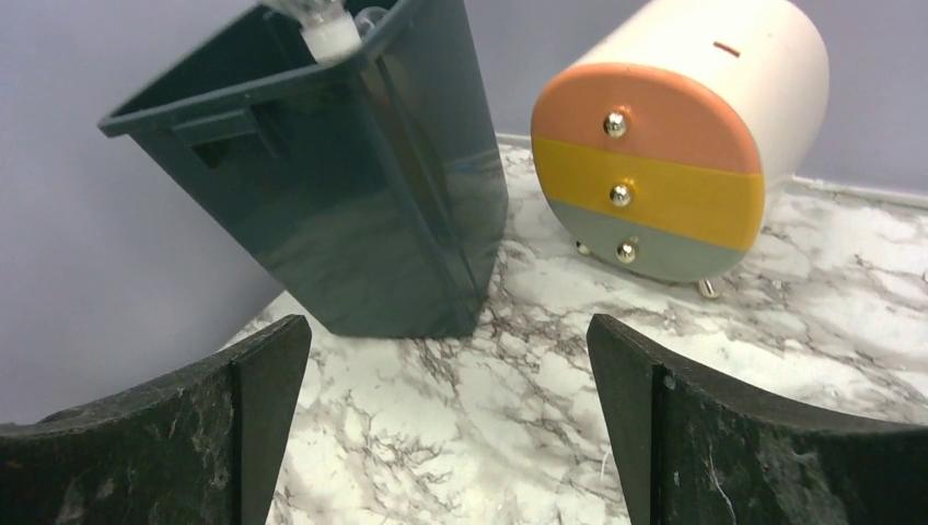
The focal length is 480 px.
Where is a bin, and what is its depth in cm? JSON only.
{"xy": [333, 158], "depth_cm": 37.5}
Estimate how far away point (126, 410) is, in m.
0.077
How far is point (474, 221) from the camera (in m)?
0.541
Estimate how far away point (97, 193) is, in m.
0.564
